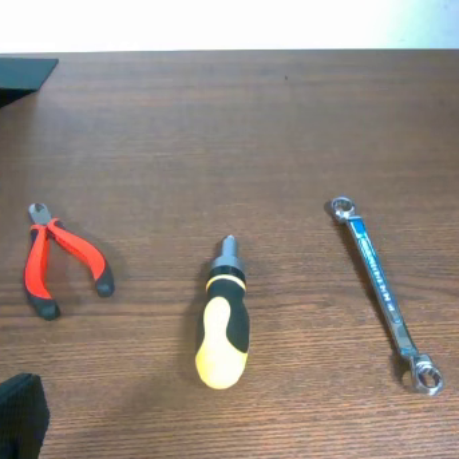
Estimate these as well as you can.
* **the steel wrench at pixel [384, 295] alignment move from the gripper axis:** 84 millimetres right, 79 millimetres down
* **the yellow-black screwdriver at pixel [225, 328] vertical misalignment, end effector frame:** 69 millimetres down
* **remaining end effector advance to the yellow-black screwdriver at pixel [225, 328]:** 120 millimetres
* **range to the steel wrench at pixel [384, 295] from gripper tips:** 207 millimetres
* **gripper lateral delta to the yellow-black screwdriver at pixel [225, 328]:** 16 millimetres left
